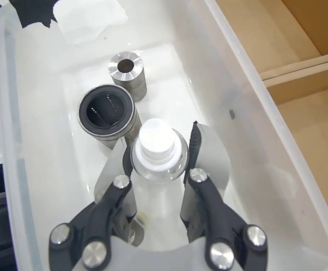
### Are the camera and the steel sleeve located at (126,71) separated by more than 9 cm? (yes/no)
Yes.

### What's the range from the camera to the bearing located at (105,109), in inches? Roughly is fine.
7 in.

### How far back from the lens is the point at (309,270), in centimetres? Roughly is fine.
10 cm.

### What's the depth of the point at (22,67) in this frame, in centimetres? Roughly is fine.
16 cm.

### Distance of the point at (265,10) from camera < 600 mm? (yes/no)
Yes.

